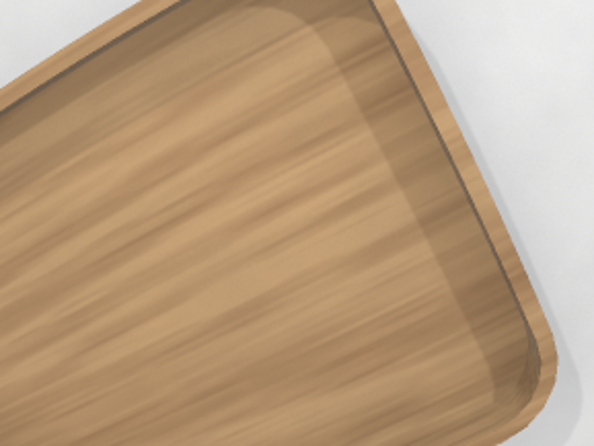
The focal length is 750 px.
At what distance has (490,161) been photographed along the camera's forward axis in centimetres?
24.1

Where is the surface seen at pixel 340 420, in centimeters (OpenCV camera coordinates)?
(1.6, 7.1, 26.4)

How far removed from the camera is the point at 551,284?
9.93 inches

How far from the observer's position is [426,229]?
0.803 ft

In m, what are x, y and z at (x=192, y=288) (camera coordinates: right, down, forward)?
(-0.036, 0.022, 0.252)

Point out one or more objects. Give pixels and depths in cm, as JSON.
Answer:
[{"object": "tray", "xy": [206, 270], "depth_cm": 25.0}]

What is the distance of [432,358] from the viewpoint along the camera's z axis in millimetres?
257

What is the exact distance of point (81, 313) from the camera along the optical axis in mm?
255

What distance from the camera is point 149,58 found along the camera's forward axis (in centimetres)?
23.2

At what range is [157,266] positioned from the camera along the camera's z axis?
250mm

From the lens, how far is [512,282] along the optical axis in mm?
231
